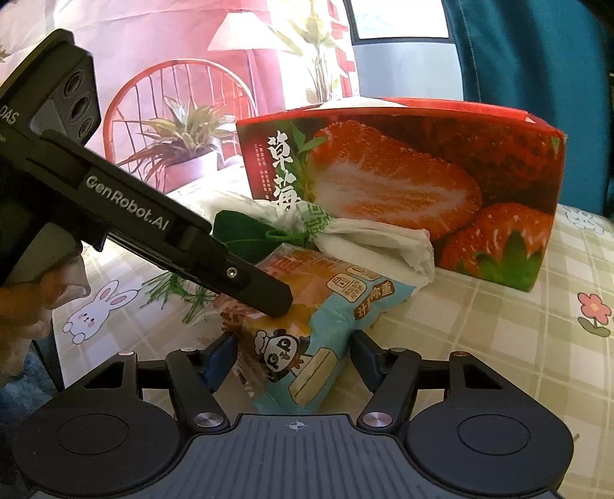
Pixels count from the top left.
**Pixel [112, 360] or pixel [140, 351]: which one is farther away from the camera?**
pixel [140, 351]

**Pixel [440, 85] or pixel [336, 395]: which one is farther away from the camera?**
pixel [440, 85]

**Pixel [451, 108] or pixel [264, 124]: which one is farther away from the camera?**
pixel [451, 108]

**Depth of pixel [330, 189] from the viewer? Answer in cm. Number only.**
25

**Measure how far pixel [112, 360] and pixel [451, 108] are from each other. Answer in cm. Number only.**
44

**Length of the straight line joining pixel [264, 124] and pixel [330, 189]? Answer in cm. Number only.**
9

**Q: distance between pixel [440, 85] and pixel [336, 395]? Answer in cm. Number only.**
202

